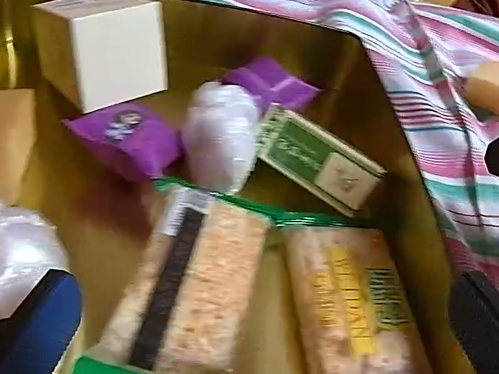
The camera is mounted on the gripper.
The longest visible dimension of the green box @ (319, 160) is 71 mm.
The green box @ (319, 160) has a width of 33 mm.
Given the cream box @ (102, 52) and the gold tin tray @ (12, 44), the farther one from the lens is the gold tin tray.
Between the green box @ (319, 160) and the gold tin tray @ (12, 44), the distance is 248 mm.
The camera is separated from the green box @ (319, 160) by 230 mm.
